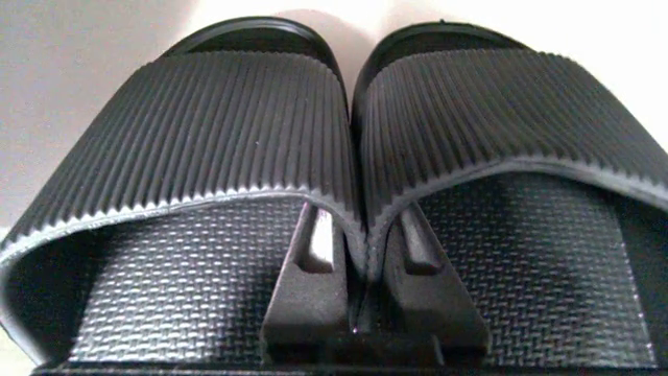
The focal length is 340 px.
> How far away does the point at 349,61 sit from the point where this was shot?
Close to 0.236 m.
